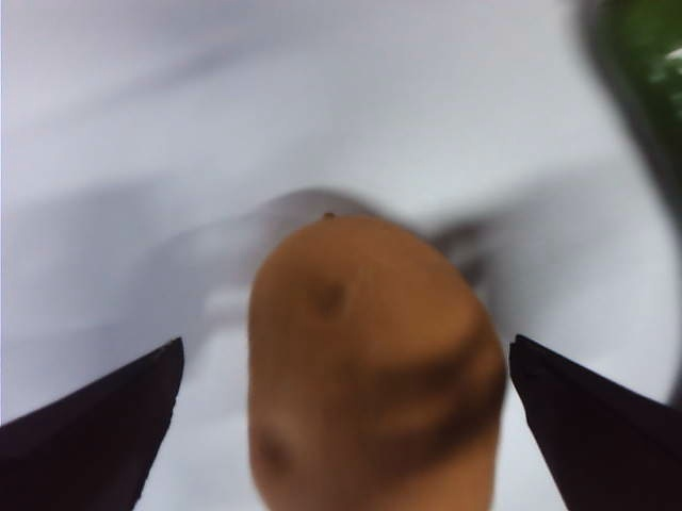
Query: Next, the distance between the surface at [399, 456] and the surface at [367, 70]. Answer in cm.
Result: Approximately 11.9 cm.
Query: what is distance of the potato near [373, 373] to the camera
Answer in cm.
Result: The camera is 10.4 cm from the potato near [373, 373].
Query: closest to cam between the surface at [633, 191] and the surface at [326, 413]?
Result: It's the surface at [326, 413].
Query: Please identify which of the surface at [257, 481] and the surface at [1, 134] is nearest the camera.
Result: Pretty sure it's the surface at [257, 481].
